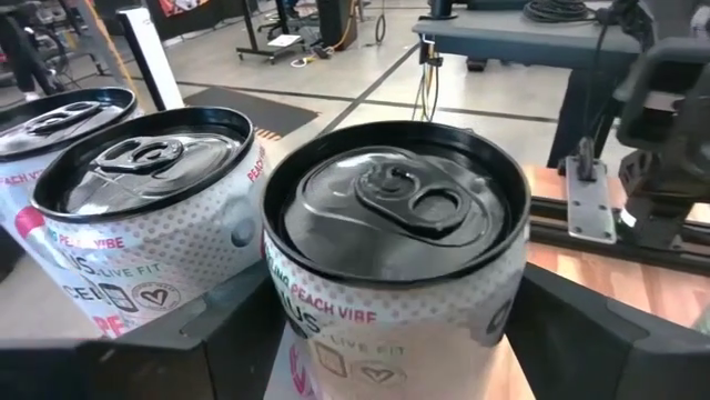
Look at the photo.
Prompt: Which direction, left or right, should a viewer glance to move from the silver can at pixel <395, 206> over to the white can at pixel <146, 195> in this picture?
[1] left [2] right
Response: [1]

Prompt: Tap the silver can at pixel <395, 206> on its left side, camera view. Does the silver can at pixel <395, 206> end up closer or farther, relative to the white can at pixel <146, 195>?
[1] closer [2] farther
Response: [2]

